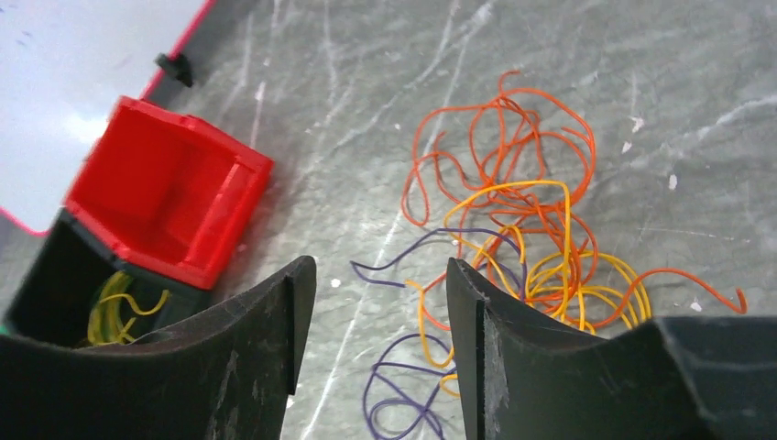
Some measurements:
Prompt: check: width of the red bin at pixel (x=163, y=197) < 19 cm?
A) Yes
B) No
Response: A) Yes

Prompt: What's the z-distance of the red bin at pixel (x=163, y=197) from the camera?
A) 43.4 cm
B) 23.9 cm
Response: A) 43.4 cm

